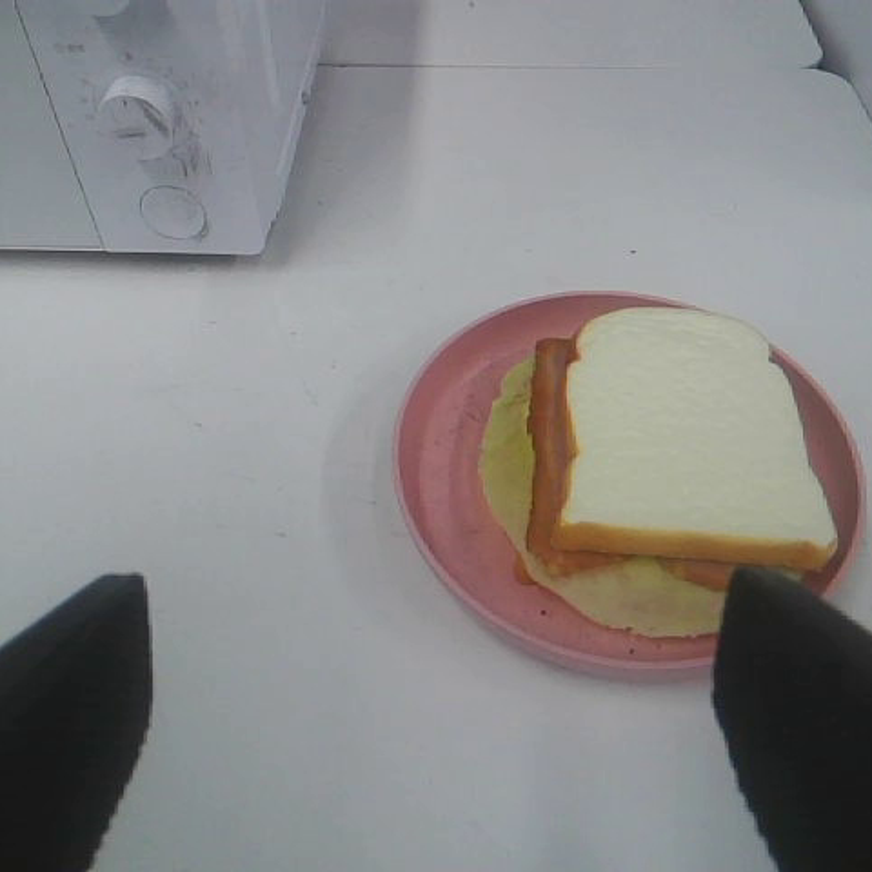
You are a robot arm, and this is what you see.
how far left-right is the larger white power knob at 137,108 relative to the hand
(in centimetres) 13.4cm left
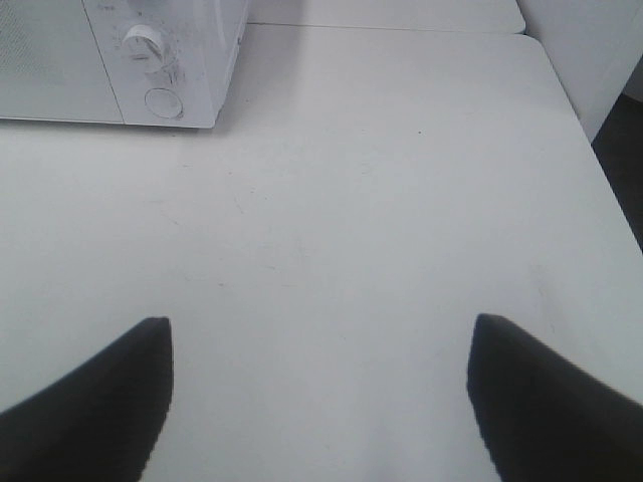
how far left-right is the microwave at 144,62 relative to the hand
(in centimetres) 14.8cm left
